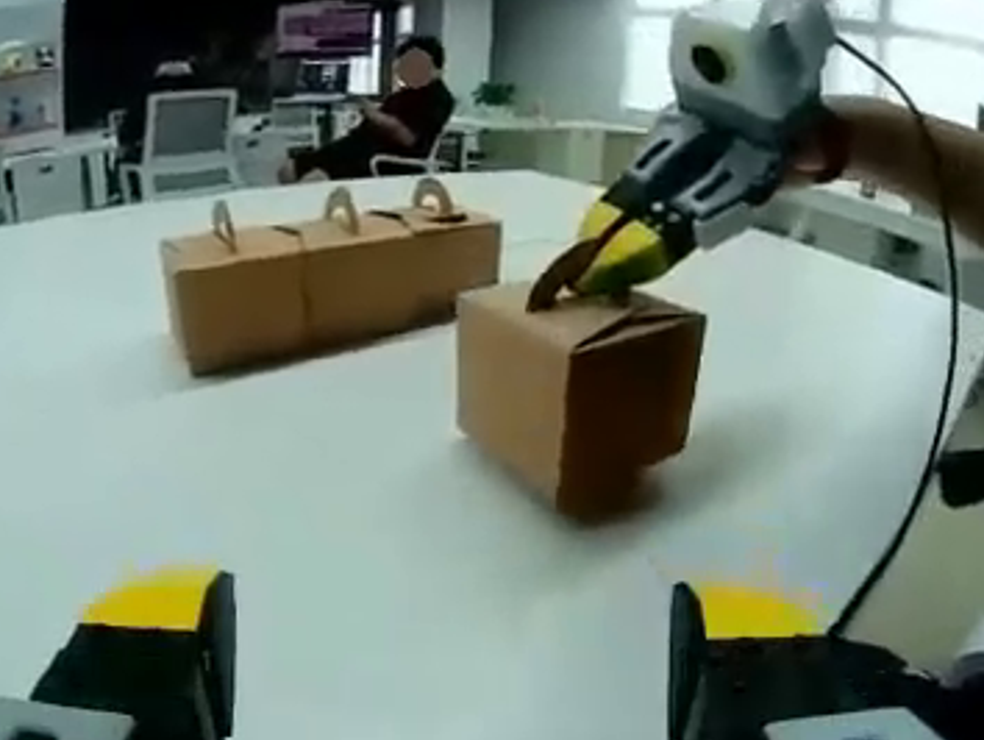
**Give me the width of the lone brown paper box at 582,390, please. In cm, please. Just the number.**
12.7

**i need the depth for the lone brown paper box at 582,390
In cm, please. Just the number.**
25.0

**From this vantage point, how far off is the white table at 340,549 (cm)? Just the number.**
25.5

